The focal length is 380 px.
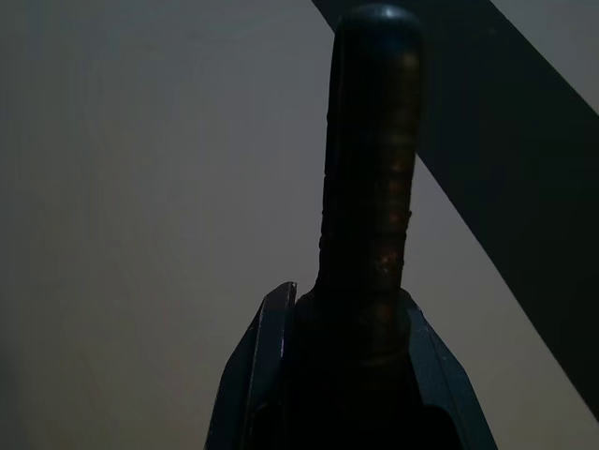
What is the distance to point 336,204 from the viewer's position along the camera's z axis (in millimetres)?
63

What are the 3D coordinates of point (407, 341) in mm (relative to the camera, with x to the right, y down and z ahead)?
(20, 22, 70)

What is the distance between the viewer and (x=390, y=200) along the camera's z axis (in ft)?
0.202

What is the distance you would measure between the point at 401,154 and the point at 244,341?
0.046 m

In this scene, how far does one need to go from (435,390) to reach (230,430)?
0.035 meters

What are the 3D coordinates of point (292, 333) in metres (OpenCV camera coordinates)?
(-0.001, 0.022, 0.075)

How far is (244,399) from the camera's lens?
0.064 metres

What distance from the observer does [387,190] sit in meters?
0.061

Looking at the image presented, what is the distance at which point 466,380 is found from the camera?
67mm

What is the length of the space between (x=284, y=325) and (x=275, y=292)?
0.015 m

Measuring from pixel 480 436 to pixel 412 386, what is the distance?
1.2cm

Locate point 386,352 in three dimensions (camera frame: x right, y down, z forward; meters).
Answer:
(0.016, 0.023, 0.067)

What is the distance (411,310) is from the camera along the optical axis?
79 mm

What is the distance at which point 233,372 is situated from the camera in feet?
0.225

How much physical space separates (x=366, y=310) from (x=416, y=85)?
0.038m

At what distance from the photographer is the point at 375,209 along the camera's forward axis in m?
0.061

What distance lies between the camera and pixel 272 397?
64mm
